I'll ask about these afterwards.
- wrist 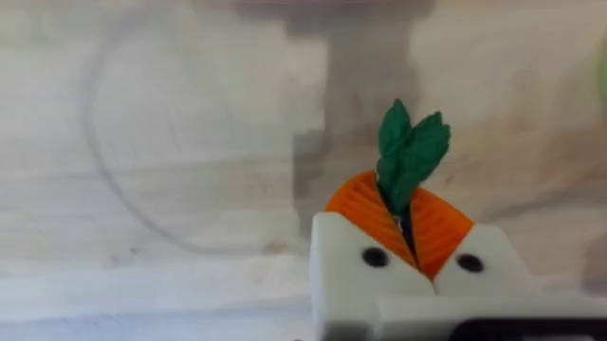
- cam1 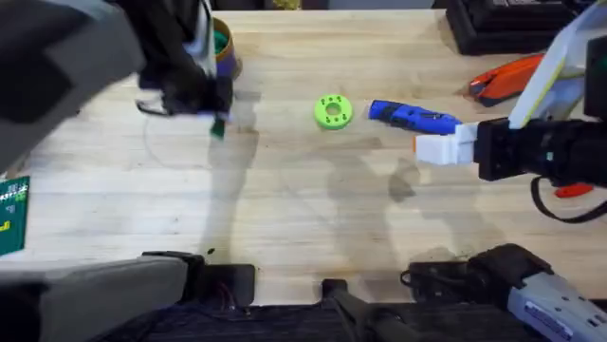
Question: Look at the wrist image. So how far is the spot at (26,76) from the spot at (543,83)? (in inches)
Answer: 15.5 inches.

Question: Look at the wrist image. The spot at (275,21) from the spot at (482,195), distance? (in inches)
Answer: 8.7 inches.

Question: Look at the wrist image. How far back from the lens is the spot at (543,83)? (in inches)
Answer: 10.5 inches.

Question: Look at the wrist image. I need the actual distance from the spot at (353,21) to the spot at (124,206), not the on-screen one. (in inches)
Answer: 9.4 inches.

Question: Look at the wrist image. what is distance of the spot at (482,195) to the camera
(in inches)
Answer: 11.8 inches.

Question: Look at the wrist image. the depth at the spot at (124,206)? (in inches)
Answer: 11.8 inches.

